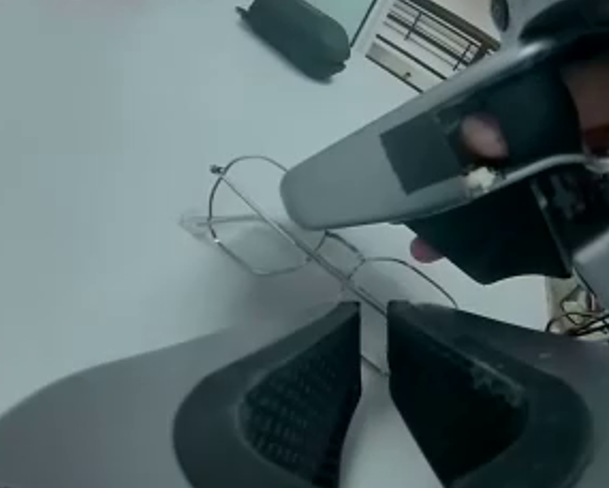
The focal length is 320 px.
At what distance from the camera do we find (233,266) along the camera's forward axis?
0.500 feet

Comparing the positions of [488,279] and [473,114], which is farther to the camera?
[488,279]

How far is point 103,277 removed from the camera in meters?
0.124

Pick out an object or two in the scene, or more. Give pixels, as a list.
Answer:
- glasses (255, 227)

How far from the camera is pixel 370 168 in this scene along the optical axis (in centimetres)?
10.7

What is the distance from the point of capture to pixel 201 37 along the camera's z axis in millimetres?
294

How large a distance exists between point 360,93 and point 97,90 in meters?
0.291

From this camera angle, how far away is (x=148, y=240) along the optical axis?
0.142m

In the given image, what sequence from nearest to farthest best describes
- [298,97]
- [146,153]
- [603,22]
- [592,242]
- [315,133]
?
[603,22]
[592,242]
[146,153]
[315,133]
[298,97]

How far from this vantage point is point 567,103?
0.074 m

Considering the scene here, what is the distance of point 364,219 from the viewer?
118mm

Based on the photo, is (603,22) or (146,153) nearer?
(603,22)

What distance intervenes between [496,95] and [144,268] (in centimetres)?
14.7

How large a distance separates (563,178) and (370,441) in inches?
5.21

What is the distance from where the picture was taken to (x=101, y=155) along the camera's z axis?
0.157m

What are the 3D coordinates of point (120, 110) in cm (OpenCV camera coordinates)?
(-11.7, -7.5, 18.1)

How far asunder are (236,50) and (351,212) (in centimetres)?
28.2

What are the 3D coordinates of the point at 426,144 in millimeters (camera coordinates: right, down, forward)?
(39, -31, 94)
